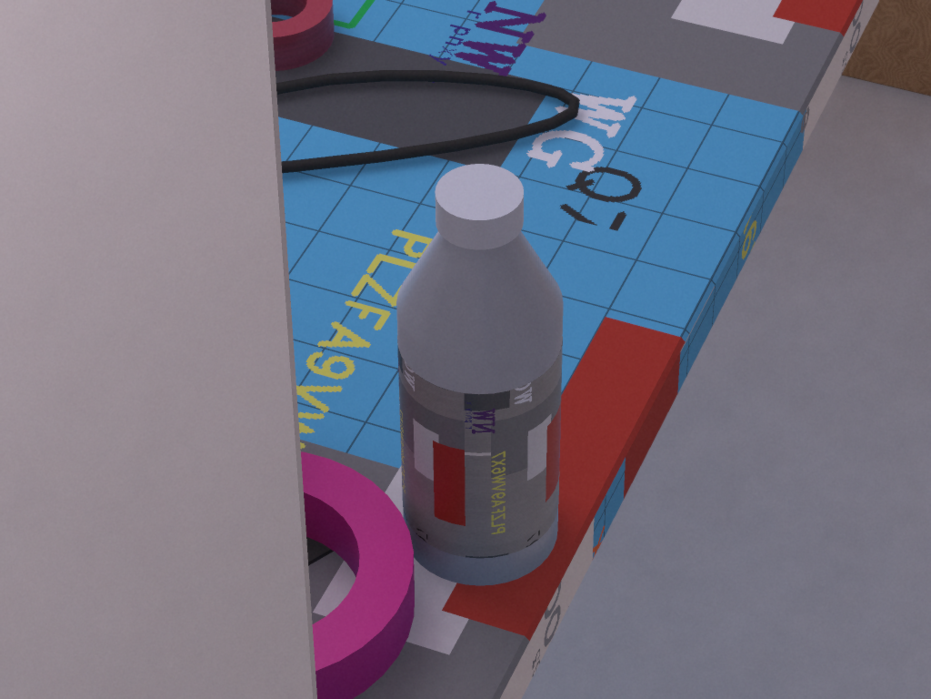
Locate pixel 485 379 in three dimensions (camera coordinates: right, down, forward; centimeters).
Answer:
(0.7, 1.1, 93.8)

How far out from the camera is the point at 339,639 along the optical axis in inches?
37.66

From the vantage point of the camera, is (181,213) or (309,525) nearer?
(181,213)

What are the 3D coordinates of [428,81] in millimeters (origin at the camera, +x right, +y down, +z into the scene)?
(-17, -121, 1231)

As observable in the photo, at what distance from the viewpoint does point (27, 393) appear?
644 mm

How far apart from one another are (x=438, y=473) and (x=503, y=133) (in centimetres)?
26.3

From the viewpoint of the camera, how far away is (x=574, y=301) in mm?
1125

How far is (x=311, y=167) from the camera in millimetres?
1183

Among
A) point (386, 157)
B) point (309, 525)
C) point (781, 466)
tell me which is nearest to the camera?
point (309, 525)

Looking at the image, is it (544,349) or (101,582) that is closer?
(101,582)

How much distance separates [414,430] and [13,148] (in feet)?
1.28

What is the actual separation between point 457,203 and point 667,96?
0.33 metres

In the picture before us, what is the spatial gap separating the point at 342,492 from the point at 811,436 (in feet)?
3.89

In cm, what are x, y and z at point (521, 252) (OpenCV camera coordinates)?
(1.9, -3.3, 93.0)

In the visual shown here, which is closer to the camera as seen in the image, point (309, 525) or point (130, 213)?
point (130, 213)

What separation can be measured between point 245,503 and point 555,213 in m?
0.47

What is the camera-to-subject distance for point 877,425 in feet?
7.09

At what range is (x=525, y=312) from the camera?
93.3cm

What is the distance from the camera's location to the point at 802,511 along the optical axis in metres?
2.09

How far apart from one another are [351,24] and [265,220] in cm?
61.3

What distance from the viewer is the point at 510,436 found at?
3.148 ft

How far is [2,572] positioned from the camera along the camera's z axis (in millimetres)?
672

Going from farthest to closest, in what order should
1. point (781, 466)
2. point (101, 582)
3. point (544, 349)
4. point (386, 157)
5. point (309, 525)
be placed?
point (781, 466) > point (386, 157) > point (309, 525) > point (544, 349) > point (101, 582)
